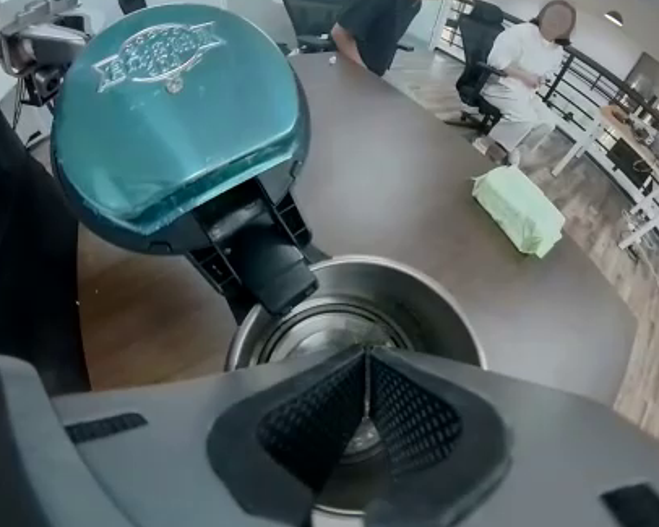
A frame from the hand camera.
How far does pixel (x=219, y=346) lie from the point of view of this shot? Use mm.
approx. 276 millimeters
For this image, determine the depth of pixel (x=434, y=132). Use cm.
approx. 49 centimeters
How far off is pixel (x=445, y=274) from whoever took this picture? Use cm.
approx. 33 centimeters
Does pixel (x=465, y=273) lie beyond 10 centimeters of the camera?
yes
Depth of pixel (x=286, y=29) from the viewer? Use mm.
approx. 2008 millimeters
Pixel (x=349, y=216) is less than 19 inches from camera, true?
yes
